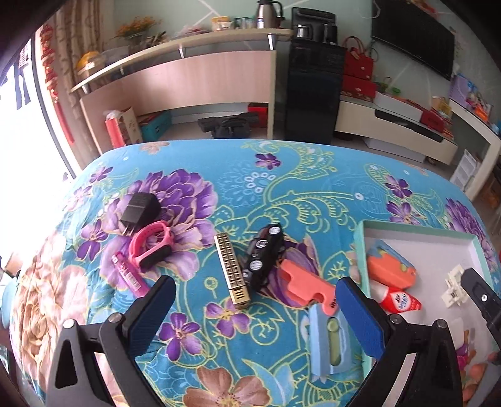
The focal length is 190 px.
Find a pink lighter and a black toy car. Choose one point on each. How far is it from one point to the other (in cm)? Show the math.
Pink lighter: at (128, 275), depth: about 17.7 cm
Black toy car: at (265, 255), depth: about 17.9 cm
Difference across the image: about 15.5 cm
Depth difference = 17.9 - 17.7 = 0.2 cm
Straight-line distance = sqrt(difference across the image^2 + depth difference^2) = sqrt(15.5^2 + 0.2^2) = 15.5 cm
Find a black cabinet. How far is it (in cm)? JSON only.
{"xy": [313, 94], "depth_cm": 93.8}
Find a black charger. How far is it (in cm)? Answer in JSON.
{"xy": [138, 210], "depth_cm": 22.0}
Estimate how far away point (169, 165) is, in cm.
31.9
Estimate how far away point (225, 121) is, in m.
0.897
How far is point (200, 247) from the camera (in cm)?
21.5
